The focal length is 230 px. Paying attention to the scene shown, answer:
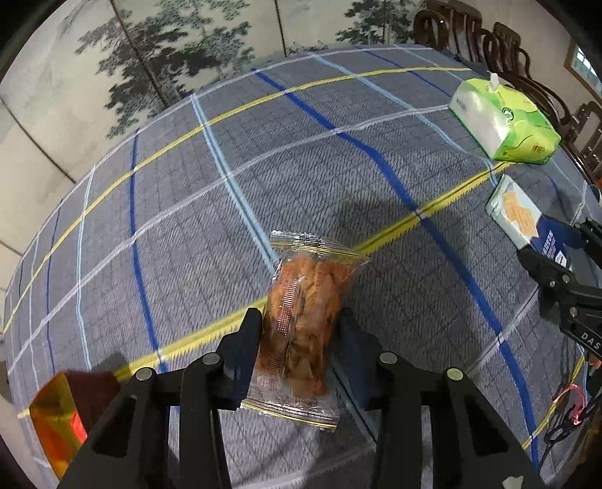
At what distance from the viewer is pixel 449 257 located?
13.2cm

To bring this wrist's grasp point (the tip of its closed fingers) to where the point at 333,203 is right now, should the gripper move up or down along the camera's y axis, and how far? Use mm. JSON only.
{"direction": "up", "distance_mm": 71}

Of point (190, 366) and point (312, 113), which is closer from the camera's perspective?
point (190, 366)

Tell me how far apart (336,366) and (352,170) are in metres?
0.137

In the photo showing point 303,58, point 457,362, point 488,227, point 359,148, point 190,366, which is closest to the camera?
point 190,366

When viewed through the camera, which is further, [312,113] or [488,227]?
[312,113]

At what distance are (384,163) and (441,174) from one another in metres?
0.051

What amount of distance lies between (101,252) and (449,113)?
1.370 ft

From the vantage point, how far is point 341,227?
15.0 centimetres

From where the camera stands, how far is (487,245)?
0.428 ft

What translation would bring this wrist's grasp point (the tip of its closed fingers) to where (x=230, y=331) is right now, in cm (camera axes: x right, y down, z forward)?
(-4.2, 1.1, 0.1)

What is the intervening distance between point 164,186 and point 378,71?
0.319m

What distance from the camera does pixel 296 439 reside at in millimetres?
102

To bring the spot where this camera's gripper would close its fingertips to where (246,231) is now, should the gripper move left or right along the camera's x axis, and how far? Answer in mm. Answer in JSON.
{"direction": "left", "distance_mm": 37}

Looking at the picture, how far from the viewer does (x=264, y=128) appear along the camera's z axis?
202 mm

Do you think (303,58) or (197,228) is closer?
(197,228)

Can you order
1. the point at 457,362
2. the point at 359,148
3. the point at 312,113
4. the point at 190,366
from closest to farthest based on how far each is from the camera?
the point at 190,366 → the point at 457,362 → the point at 359,148 → the point at 312,113

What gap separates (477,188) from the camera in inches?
5.88

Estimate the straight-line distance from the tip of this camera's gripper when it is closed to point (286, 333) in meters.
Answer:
0.027

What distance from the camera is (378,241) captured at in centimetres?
14.3

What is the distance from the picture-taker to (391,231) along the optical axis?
0.144m

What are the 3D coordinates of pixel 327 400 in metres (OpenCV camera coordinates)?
(0.015, 0.079, 0.110)

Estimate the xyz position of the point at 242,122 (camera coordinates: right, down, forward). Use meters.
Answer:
(-0.061, -0.143, 0.212)

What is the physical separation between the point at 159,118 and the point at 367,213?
1.089 ft

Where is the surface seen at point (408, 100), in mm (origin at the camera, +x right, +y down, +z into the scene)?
(127, -182, 205)

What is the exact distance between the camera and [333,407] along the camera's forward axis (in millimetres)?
108

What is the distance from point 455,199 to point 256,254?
157 mm
